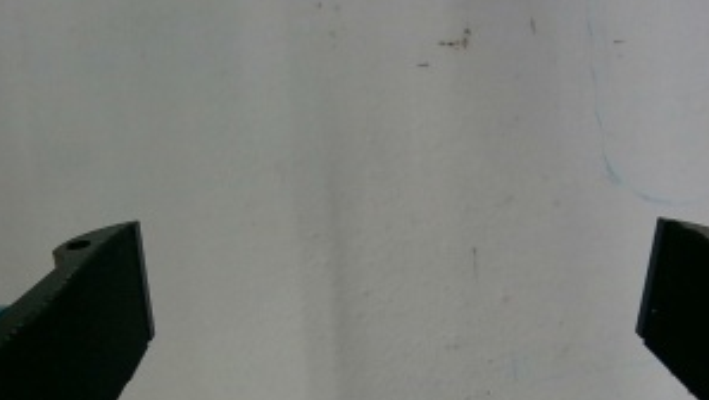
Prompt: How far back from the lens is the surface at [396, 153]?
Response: Approximately 231 mm

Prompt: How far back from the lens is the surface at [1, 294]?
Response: Approximately 223 mm

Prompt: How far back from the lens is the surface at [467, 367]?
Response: Approximately 239 mm

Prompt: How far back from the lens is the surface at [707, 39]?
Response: Approximately 237 mm

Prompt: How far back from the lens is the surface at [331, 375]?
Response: Approximately 235 mm

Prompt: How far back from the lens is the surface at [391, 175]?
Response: Approximately 231 mm

